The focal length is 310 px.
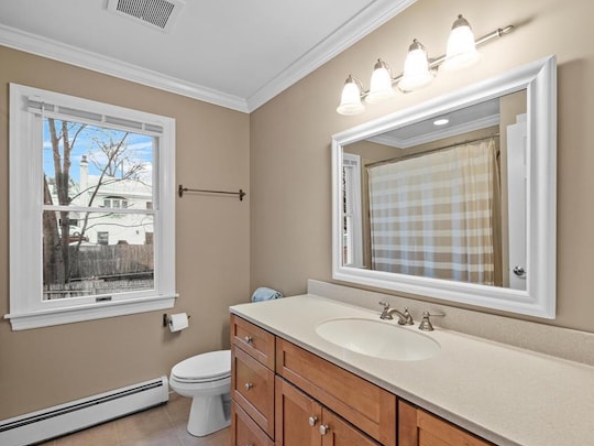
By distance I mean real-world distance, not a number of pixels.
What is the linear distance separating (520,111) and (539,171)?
0.78ft

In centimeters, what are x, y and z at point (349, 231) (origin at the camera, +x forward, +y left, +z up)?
(180, -31, -5)

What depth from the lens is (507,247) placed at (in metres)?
1.14

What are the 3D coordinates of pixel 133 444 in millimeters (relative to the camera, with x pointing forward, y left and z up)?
(1896, 1006, -1367)

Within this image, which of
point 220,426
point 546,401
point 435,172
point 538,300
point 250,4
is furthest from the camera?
point 220,426

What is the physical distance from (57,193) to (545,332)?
271cm

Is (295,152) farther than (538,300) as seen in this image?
Yes

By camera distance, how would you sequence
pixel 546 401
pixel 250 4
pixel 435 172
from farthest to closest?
pixel 250 4, pixel 435 172, pixel 546 401

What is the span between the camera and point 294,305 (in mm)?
1742

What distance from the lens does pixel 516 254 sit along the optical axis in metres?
1.11

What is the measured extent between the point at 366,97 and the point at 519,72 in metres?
0.66

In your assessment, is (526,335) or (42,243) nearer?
(526,335)

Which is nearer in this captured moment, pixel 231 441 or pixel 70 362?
pixel 231 441

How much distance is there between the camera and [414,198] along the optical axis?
150 cm

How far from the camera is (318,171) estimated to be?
2056 mm

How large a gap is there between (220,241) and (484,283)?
6.73ft

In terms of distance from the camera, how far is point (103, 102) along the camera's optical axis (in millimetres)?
2232

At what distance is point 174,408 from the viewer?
229 centimetres

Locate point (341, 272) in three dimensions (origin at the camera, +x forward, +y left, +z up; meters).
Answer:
(1.82, -0.27, -0.30)

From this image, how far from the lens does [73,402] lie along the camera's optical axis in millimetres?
2039

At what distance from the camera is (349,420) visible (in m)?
0.97

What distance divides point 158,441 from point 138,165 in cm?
190

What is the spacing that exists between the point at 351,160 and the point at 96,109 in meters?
1.77
